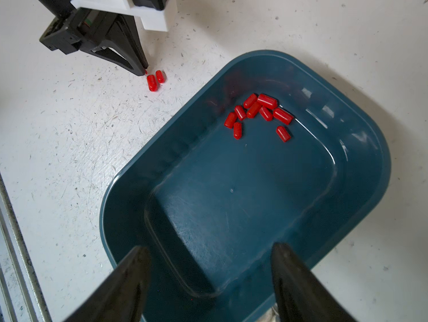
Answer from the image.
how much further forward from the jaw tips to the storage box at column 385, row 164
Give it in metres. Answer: 0.066 m
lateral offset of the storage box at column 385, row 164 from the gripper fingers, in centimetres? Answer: Right 13.9 cm
